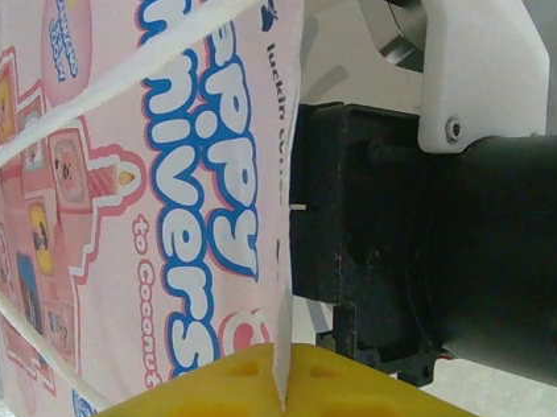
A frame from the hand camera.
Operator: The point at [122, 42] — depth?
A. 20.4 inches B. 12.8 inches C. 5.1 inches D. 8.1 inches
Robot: C. 5.1 inches
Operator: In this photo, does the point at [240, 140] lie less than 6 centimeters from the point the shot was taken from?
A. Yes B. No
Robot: B. No
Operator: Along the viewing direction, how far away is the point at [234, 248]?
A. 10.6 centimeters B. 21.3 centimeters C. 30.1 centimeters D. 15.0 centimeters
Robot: A. 10.6 centimeters
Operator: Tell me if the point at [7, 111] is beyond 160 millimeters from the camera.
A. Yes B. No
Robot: A. Yes
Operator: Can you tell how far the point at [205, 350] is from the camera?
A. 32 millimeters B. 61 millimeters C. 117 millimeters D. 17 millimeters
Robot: C. 117 millimeters
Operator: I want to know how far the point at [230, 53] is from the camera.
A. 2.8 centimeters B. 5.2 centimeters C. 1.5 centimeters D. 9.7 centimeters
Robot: D. 9.7 centimeters
